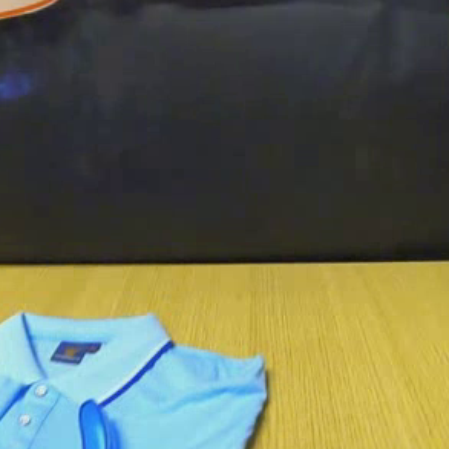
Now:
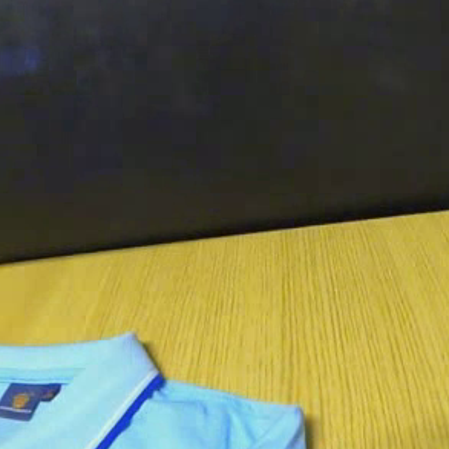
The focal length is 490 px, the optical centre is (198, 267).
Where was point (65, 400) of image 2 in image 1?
[104, 353]
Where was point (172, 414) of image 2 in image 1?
[180, 361]
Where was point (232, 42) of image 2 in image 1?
[242, 133]
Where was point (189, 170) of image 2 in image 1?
[196, 214]
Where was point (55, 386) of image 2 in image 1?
[97, 344]
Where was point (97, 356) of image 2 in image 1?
[126, 327]
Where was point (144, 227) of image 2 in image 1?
[155, 250]
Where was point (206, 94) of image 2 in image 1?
[218, 165]
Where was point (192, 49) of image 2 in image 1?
[215, 134]
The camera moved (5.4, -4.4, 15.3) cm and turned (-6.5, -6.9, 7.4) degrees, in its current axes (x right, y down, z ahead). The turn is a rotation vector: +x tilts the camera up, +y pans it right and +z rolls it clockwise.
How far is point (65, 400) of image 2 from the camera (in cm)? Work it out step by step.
Match in image 1: (104, 353)
Lens distortion: too large to triangulate
Depth ≈ 26.0 cm
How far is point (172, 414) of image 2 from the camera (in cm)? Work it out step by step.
Match in image 1: (180, 361)
Lens distortion: too large to triangulate
Depth ≈ 23.6 cm
